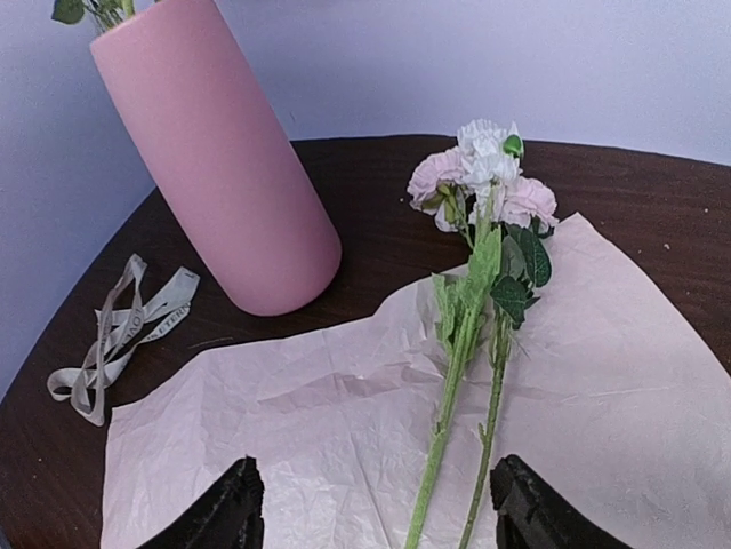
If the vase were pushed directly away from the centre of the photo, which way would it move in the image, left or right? left
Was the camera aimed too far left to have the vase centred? no
